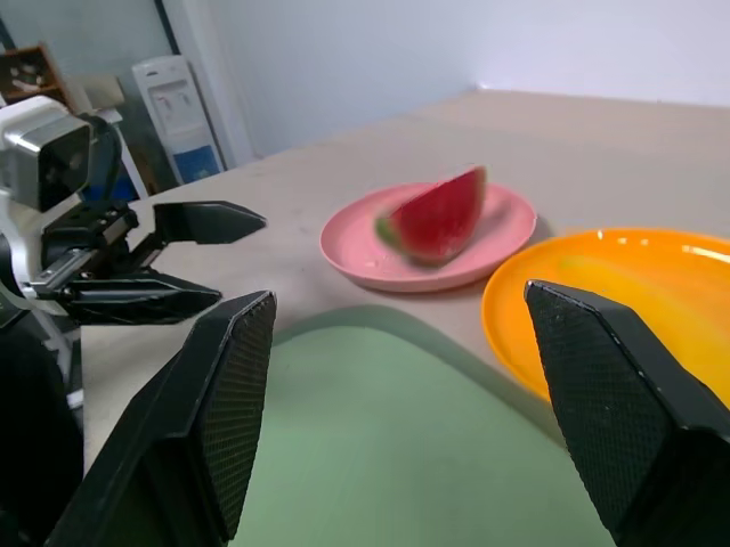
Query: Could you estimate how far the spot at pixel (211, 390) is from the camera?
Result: 6.4 centimeters.
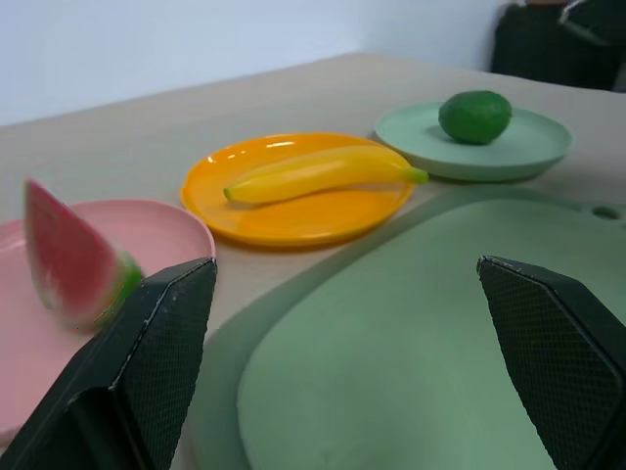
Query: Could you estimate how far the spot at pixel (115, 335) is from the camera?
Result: 6.3 centimeters.
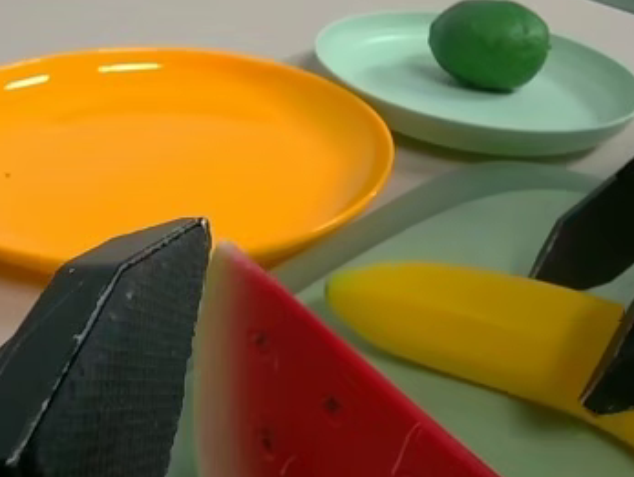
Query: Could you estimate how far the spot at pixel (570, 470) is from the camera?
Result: 19.1 centimeters.
